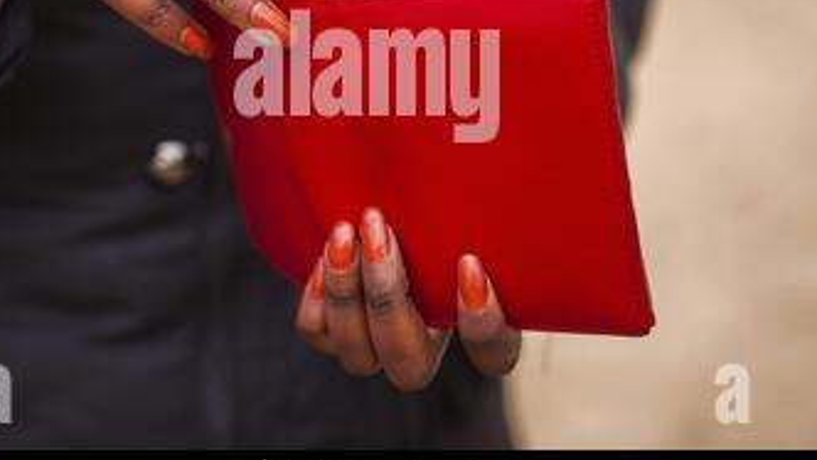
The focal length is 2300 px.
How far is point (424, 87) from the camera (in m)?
0.796
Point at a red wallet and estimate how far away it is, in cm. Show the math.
Pixel: (444, 141)
Edge pixels: (203, 18), (631, 215)
Size in pixels = √((631 − 203)² + (215 − 18)²) = 471 px
Physical size ≈ 16.5 cm
Distance = focal length × physical size / size in pixels = 2300 × 16.5 / 471 = 80.6 cm
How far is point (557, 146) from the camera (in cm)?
78.7
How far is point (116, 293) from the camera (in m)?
0.945
